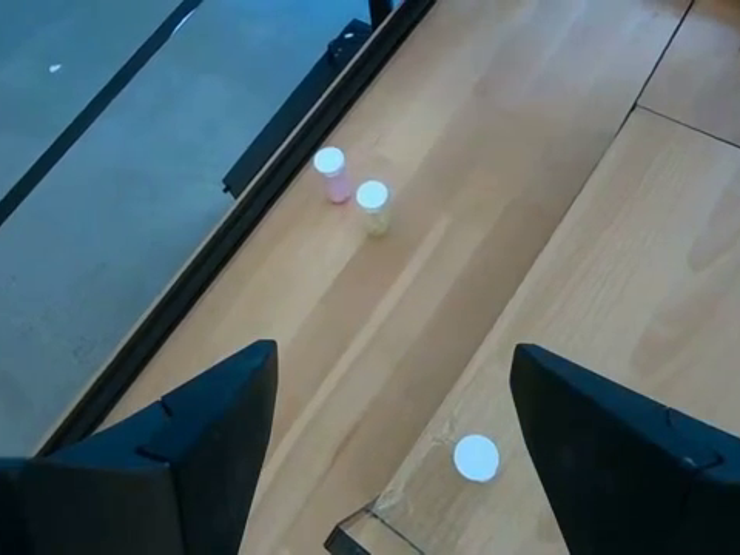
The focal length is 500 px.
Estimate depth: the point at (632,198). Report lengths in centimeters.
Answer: 41.4 cm
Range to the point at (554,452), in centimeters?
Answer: 8.9 cm
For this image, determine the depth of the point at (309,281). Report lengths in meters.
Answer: 0.466 m
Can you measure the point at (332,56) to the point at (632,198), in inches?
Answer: 29.5 in
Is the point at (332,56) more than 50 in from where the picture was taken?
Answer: No
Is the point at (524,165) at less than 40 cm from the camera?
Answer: No
